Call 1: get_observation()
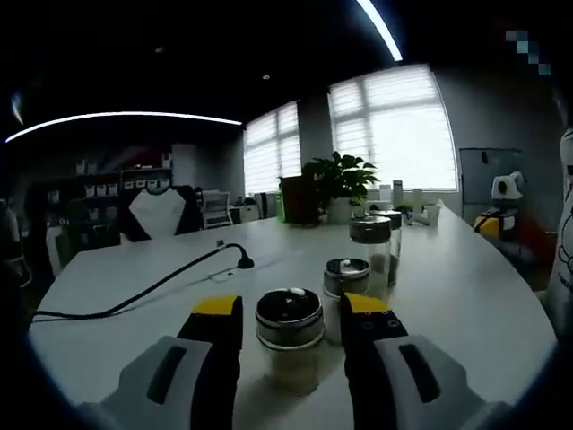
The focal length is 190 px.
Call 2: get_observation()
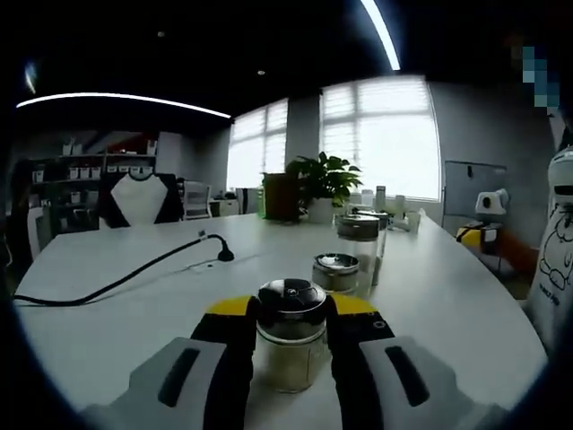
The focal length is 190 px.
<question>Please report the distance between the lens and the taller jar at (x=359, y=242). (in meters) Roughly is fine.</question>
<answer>0.2 meters</answer>
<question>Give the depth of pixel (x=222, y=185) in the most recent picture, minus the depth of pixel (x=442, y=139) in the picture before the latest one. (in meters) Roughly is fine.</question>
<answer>2.7 meters</answer>
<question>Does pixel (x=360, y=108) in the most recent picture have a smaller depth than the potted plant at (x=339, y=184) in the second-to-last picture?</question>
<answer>no</answer>
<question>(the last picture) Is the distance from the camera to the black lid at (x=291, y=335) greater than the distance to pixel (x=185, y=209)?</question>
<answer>no</answer>
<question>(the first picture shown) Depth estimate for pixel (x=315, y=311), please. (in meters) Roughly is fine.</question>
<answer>0.1 meters</answer>
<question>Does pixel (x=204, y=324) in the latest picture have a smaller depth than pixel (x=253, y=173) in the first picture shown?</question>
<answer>yes</answer>
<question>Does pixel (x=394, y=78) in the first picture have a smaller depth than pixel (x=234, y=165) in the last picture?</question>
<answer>yes</answer>
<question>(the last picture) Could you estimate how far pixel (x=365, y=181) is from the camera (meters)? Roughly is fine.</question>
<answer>2.4 meters</answer>
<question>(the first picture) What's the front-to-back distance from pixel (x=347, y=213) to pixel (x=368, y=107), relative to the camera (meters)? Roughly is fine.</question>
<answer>1.3 meters</answer>
